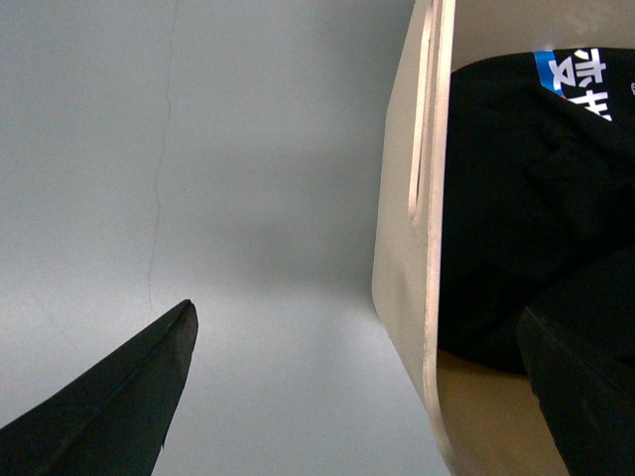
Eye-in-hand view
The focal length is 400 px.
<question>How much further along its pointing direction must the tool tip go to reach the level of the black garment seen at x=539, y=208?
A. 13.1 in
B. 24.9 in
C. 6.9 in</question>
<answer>C</answer>
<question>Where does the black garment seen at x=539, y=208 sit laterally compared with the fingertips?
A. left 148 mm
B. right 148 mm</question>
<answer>B</answer>
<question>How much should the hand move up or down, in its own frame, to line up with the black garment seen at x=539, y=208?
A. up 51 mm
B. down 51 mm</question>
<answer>B</answer>
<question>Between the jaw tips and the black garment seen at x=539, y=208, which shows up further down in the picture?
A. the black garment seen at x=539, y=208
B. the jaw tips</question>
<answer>B</answer>
